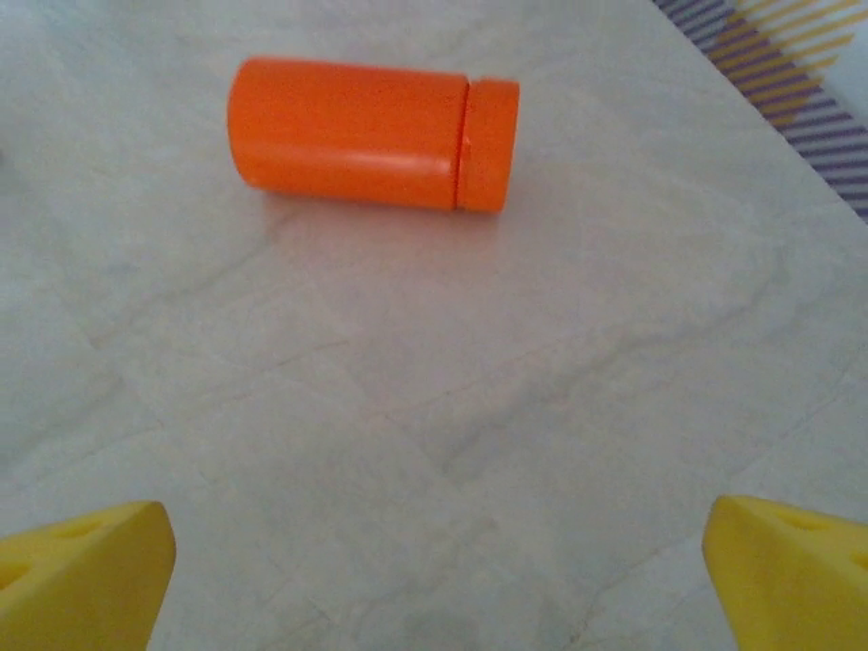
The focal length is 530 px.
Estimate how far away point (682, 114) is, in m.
0.271
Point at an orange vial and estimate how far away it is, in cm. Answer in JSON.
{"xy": [366, 132], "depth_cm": 19.7}
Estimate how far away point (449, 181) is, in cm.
20.1
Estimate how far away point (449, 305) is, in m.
0.208
